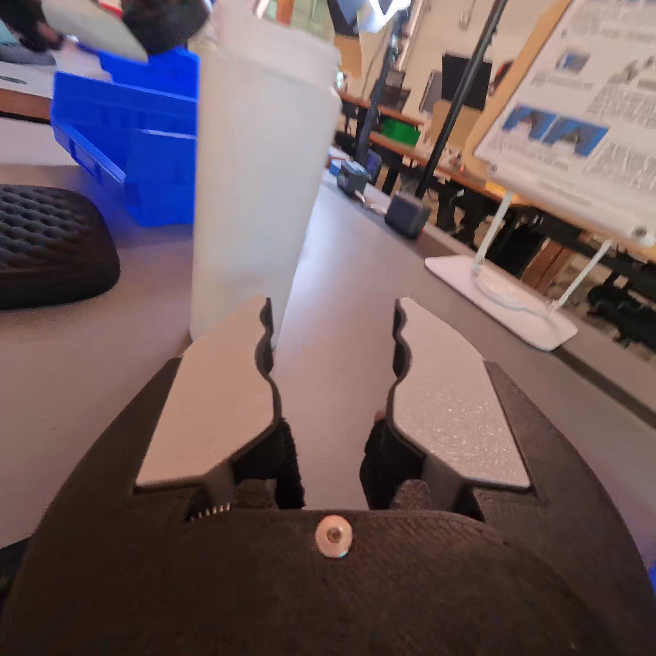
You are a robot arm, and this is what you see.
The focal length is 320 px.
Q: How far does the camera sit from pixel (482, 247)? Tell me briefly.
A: By my estimate, pixel (482, 247) is 53.3 centimeters from the camera.
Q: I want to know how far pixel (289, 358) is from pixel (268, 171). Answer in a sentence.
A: The actual distance between pixel (289, 358) and pixel (268, 171) is close to 15.1 centimeters.
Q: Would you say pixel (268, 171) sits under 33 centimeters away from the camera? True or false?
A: true
